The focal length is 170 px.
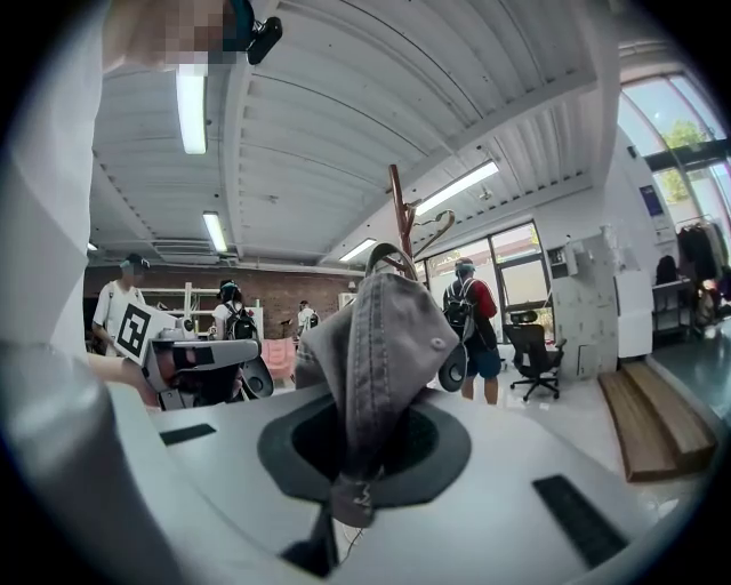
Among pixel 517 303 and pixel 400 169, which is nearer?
pixel 400 169

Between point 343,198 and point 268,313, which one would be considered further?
point 268,313

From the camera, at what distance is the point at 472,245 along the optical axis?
3.431 meters

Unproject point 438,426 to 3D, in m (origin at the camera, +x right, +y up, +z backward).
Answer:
(0.034, -0.065, -0.069)

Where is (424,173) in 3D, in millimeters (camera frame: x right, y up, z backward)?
(661, 1411, -1722)

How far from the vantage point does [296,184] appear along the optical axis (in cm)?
196.8

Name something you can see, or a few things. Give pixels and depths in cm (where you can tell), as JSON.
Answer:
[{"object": "cap", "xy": [384, 343]}, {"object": "rack", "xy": [400, 217], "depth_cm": 54.7}]

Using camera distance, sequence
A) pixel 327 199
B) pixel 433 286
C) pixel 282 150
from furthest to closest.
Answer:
pixel 433 286 > pixel 327 199 > pixel 282 150

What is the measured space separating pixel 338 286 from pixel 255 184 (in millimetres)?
3640

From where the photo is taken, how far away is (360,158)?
5.546 feet

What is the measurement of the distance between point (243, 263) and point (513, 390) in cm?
559.5

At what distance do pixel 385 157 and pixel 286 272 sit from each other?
12.391 feet

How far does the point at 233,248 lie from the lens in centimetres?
328.7

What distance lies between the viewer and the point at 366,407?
0.070 metres

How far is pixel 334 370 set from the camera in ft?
0.271

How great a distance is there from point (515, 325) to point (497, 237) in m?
2.330

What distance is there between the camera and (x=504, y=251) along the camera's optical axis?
9.421 ft

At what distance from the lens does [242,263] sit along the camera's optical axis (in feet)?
11.682
